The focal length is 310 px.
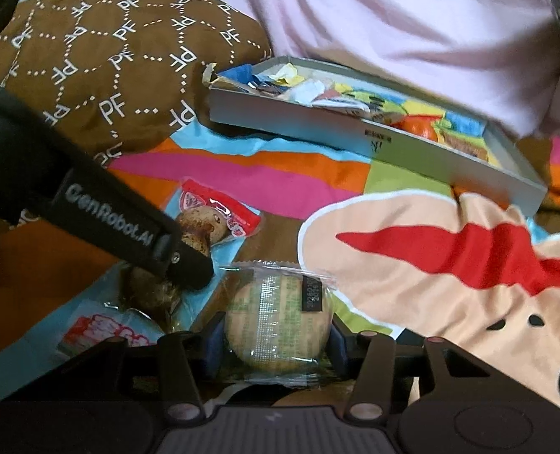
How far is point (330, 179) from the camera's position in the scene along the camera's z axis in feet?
0.771

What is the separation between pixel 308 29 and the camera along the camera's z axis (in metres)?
0.426

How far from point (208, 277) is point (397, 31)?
480 millimetres

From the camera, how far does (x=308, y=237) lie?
0.208m

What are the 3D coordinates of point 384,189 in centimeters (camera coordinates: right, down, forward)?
(8.1, -3.0, 23.3)

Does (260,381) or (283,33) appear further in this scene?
(283,33)

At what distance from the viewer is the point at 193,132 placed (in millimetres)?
303

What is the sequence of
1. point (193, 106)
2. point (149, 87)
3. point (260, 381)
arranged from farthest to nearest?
1. point (193, 106)
2. point (149, 87)
3. point (260, 381)

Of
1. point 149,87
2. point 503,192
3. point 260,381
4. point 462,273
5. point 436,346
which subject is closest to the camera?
point 436,346

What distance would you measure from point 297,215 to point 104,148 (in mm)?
171

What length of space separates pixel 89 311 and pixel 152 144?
0.185 m

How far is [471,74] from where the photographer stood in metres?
0.401

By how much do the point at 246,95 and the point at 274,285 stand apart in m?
0.202

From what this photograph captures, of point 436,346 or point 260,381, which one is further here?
point 260,381

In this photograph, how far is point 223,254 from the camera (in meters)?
0.187

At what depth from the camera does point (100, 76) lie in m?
0.254

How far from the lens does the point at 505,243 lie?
0.622 ft

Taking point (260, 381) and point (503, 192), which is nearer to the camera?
point (260, 381)

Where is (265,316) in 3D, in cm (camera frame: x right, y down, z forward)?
(-0.6, 3.6, 12.1)

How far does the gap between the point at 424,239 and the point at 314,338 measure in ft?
0.432

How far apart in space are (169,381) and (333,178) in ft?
0.654

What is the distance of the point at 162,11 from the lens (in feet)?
1.053

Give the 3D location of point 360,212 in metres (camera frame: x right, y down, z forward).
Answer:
(0.058, -0.011, 0.221)
